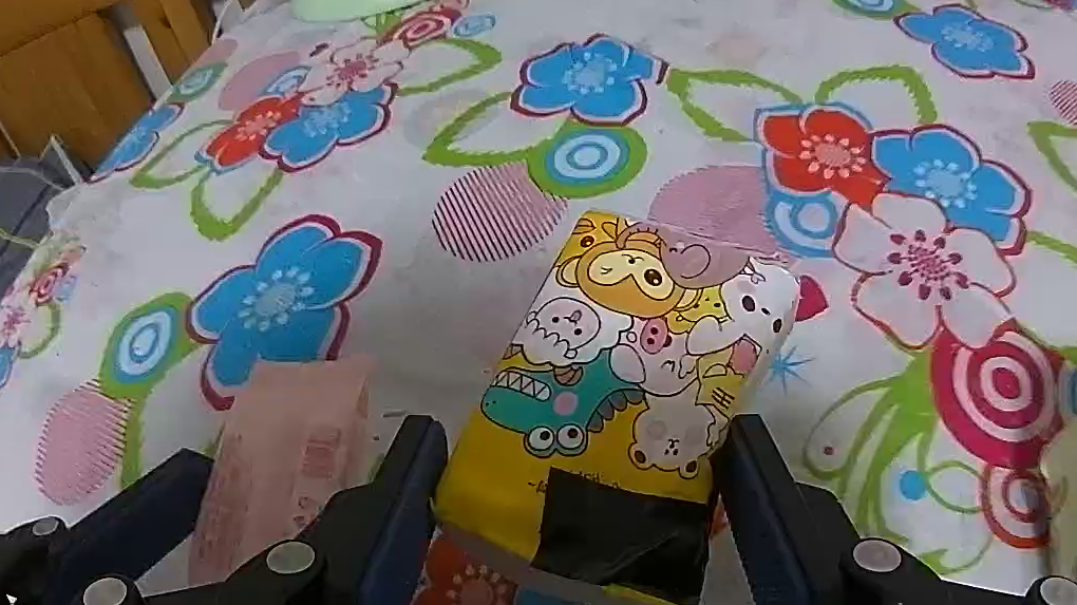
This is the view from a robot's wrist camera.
Q: Does the yellow cartoon-printed tissue pack seen at (630,389) surpass 0.95 in in width? (Y/N)
A: Y
Q: nearer the camera? the yellow cartoon-printed tissue pack seen at (630,389) or the pink pack seen at (287,452)
A: the yellow cartoon-printed tissue pack
Q: What's the spatial distance between the yellow cartoon-printed tissue pack seen at (630,389) and the pink pack seen at (287,452) in inches?
A: 3 in
